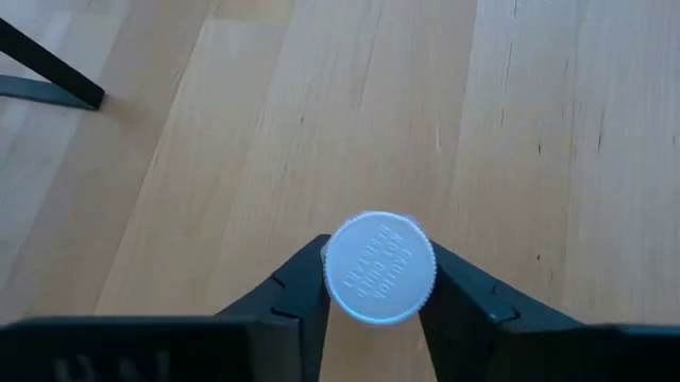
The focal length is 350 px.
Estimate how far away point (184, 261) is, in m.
0.151
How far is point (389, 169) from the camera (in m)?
0.152
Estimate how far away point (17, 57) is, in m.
0.140
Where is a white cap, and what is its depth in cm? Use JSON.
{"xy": [379, 268], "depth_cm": 8.6}
